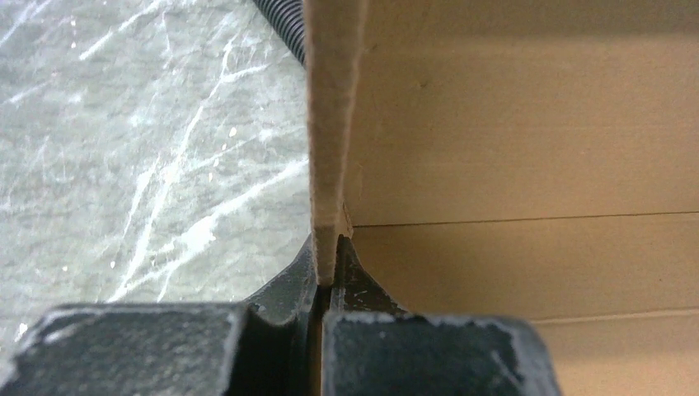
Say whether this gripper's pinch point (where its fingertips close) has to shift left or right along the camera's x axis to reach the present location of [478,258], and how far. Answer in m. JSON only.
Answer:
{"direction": "right", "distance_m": 0.077}

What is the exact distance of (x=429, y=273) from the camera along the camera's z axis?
19.2cm

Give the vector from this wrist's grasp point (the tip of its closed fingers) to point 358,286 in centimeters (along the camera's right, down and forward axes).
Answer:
(0.9, 0.5, -5.8)

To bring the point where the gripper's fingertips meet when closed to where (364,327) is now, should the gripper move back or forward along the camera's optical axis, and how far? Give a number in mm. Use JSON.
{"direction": "back", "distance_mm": 116}

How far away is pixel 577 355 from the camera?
18.2 centimetres

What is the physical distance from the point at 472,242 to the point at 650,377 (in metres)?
0.11

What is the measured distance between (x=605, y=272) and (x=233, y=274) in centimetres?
20.3

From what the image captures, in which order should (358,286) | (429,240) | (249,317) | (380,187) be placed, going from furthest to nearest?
(429,240) → (380,187) → (358,286) → (249,317)

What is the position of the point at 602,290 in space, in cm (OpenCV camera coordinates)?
(13.7, 4.9, 19.1)

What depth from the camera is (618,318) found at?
7.36 inches

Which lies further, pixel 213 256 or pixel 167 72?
pixel 167 72

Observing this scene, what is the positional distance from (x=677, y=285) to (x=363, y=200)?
180 mm

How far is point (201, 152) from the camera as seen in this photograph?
20.5cm

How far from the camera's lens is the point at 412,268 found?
0.19 metres

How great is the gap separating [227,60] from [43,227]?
0.451 feet

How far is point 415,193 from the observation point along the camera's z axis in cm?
18.0

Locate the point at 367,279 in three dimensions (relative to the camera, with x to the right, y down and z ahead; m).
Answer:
(0.005, 0.021, 0.097)

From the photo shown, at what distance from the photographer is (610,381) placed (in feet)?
0.59

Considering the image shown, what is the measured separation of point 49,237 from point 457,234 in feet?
0.72

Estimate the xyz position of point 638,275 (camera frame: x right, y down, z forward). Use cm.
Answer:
(16.0, 4.2, 19.4)

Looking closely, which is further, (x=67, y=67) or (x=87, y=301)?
(x=67, y=67)

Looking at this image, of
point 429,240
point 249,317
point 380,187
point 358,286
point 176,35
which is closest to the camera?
point 249,317

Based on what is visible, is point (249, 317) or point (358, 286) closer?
point (249, 317)

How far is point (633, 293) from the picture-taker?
19.1cm

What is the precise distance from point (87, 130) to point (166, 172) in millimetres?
51

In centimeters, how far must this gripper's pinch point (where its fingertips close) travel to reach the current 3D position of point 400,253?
5.8

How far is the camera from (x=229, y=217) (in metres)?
0.20
